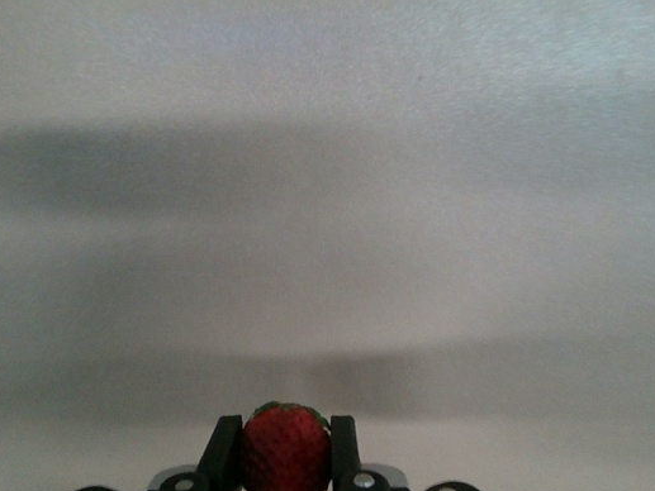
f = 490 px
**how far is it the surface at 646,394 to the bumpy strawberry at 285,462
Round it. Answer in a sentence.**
Between the surface at 646,394 and the bumpy strawberry at 285,462, the distance is 0.14 m.

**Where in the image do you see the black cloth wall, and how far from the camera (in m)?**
The camera can't see the black cloth wall from here.

